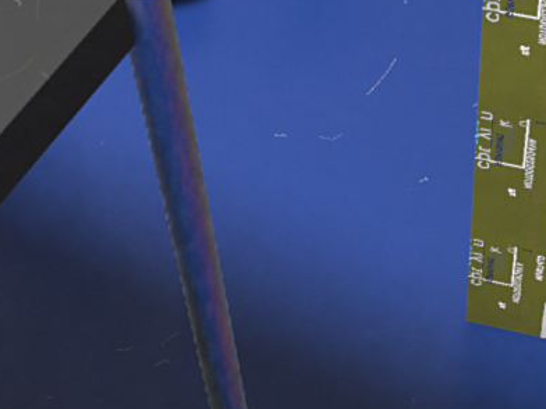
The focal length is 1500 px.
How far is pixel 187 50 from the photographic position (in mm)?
662

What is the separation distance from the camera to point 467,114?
0.629 meters

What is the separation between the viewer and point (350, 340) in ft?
1.861

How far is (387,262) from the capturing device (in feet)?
1.926

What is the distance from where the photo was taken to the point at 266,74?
65.0cm

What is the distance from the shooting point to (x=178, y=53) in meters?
0.304
